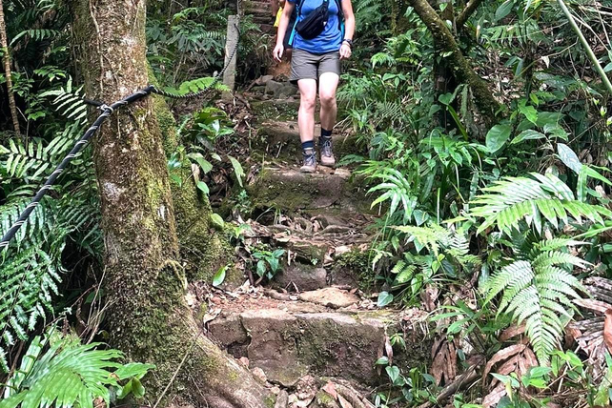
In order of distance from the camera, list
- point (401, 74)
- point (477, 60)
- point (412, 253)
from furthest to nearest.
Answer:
point (401, 74), point (477, 60), point (412, 253)

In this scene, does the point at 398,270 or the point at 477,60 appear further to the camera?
the point at 477,60

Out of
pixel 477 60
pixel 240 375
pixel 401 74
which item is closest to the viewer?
pixel 240 375

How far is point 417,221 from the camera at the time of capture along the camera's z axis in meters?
3.02

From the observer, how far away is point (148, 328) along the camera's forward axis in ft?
7.87

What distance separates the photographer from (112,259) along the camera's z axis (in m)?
2.39

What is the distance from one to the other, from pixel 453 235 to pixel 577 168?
2.43 ft

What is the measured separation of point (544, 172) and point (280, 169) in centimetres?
223

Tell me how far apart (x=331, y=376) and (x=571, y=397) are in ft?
4.17

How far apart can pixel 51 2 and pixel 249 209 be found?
2.44m

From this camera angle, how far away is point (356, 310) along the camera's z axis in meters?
3.03

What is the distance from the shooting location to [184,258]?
3.16 m

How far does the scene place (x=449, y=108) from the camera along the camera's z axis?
11.2 ft

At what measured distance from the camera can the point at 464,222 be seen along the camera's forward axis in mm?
2679

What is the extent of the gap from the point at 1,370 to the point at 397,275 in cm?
234

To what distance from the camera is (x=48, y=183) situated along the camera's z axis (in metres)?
2.06

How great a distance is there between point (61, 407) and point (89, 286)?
100cm

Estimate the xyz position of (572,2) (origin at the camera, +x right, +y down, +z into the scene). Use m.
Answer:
(1.58, -1.19, 2.79)

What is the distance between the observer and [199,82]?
350 centimetres

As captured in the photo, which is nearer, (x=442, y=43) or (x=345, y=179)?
(x=442, y=43)

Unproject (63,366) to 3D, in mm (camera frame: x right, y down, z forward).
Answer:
(-1004, 672, 1887)

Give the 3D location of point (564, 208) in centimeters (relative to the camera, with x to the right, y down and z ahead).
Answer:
(113, 2, 208)

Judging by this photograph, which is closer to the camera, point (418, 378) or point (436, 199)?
point (418, 378)
